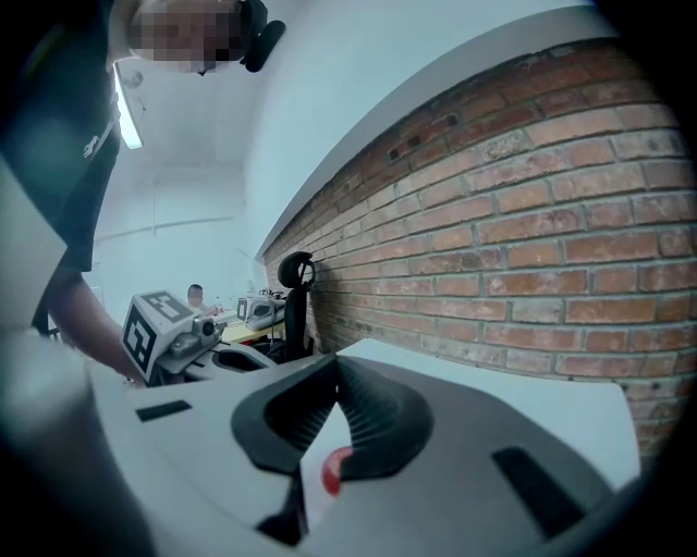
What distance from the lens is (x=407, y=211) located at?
16.88 inches

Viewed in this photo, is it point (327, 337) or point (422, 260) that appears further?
point (327, 337)

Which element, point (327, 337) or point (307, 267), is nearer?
point (307, 267)

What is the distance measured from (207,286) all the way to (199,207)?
1.11 meters

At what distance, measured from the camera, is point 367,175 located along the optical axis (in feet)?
1.68

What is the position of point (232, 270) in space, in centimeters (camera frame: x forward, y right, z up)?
(195.4, -154.4, 9.5)

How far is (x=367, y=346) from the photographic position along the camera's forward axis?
22.99 inches

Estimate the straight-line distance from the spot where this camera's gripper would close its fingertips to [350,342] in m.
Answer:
0.72

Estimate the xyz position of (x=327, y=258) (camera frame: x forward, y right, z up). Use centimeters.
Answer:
(81.3, -10.0, 9.5)

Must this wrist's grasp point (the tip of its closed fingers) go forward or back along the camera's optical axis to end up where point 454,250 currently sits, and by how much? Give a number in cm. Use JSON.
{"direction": "forward", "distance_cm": 24.4}

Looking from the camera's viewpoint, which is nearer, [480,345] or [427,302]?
[480,345]

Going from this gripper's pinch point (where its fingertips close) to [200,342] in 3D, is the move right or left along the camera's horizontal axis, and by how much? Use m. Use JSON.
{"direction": "left", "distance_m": 0.165}

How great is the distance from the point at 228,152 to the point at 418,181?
275.9 cm

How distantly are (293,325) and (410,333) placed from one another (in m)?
0.44

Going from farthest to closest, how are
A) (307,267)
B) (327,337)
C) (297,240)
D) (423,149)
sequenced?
(297,240) → (327,337) → (307,267) → (423,149)

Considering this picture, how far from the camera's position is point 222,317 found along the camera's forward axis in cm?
150.3

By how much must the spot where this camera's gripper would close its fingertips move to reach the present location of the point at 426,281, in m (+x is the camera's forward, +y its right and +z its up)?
(0.318, 0.223, 0.043)

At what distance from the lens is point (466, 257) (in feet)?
1.08

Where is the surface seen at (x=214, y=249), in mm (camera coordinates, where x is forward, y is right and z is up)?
(1821, -1768, 369)

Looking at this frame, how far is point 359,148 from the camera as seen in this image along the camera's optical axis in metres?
0.44

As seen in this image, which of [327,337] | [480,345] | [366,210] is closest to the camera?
[480,345]

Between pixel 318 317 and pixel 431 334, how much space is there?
2.390 ft

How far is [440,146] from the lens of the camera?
12.14 inches

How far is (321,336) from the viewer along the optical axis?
3.370 ft

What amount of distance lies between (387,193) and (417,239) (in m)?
0.18

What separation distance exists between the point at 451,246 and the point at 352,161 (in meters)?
0.47

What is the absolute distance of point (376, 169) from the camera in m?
0.48
